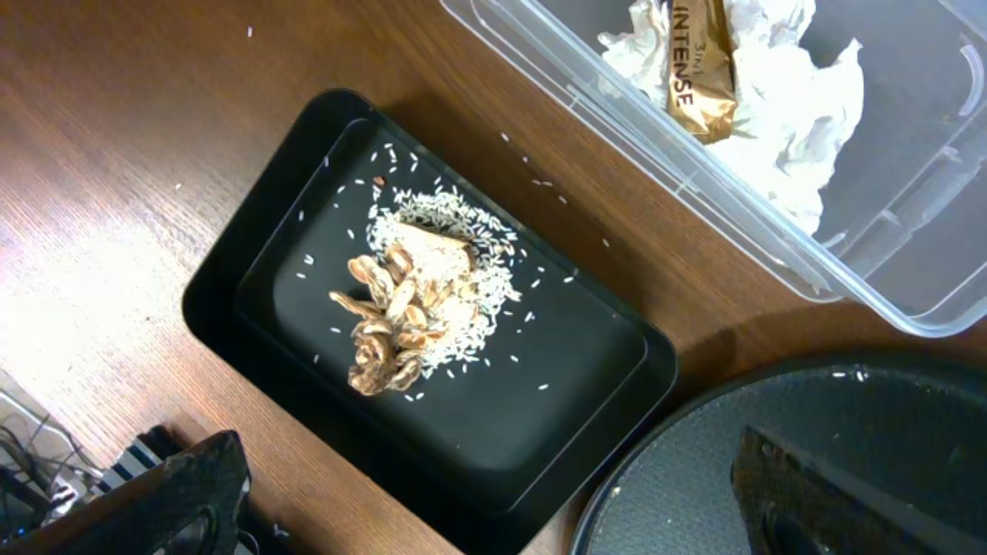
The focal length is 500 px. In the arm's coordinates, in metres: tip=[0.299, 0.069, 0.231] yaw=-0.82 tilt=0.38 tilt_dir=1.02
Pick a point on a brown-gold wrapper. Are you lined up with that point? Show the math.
Brown-gold wrapper: at (700, 70)
Spot straight below the gripper: (531, 299)
Gap right in the image ≈ 0.092 m
Gap up in the image ≈ 0.133 m
Image right, in the arm's axes = (cos(yaw), sin(yaw)) = (cos(-0.82), sin(-0.82)) = (0.682, -0.731)
Image up, in the arm's axes = (-sin(yaw), cos(yaw)) = (0.731, 0.682)
Move = gap right × image right + gap up × image up = 0.092 × (0.682, -0.731) + 0.133 × (0.731, 0.682) = (0.160, 0.023) m
Goal = tip + move = (0.299, 0.069) + (0.160, 0.023) = (0.459, 0.092) m
Length of the move = √(0.160² + 0.023²) = 0.162 m
Lined up (within 0.02 m)? 0.162 ≥ 0.02, so no
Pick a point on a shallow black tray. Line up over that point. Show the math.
Shallow black tray: at (485, 452)
Spot straight below the gripper: (531, 299)
Gap right in the image ≈ -0.030 m
Gap up in the image ≈ -0.109 m
Image right, in the arm's axes = (cos(yaw), sin(yaw)) = (cos(-0.82), sin(-0.82)) = (0.682, -0.731)
Image up, in the arm's axes = (-sin(yaw), cos(yaw)) = (0.731, 0.682)
Move = gap right × image right + gap up × image up = -0.030 × (0.682, -0.731) + (-0.109) × (0.731, 0.682) = (-0.100, -0.052) m
Goal = tip + move = (0.299, 0.069) + (-0.100, -0.052) = (0.199, 0.017) m
Length of the move = √((-0.100)² + (-0.052)²) = 0.113 m
Lined up before the move (within 0.02 m)? 0.113 ≥ 0.02, so no
